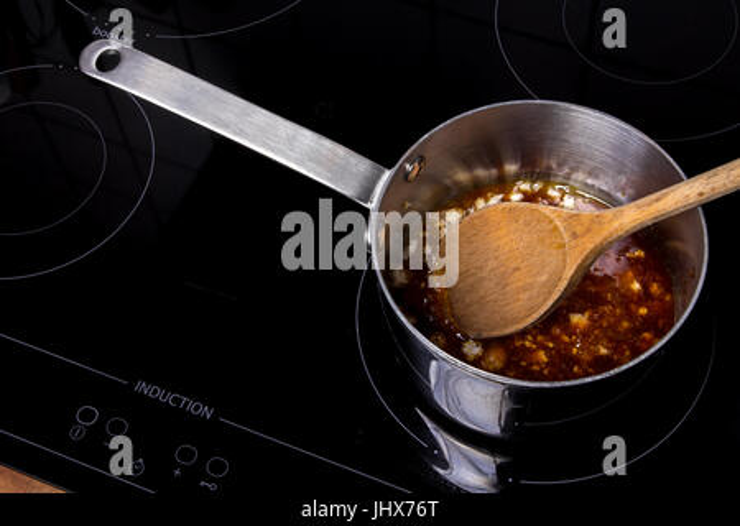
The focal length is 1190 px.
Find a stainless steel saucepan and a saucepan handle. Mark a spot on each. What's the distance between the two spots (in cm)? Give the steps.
Stainless steel saucepan: pixel (441, 179), depth: about 63.7 cm
Saucepan handle: pixel (234, 119), depth: about 58.4 cm
Gap in the image plane: about 10.8 cm
Depth gap = 63.7 - 58.4 = 5.3 cm
Straight-line distance = sqrt(gap in the image plane^2 + depth gap^2) = sqrt(10.8^2 + 5.3^2) = 12.0 cm
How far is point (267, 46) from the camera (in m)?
0.678
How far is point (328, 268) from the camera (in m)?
0.614
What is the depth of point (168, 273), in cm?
61.9
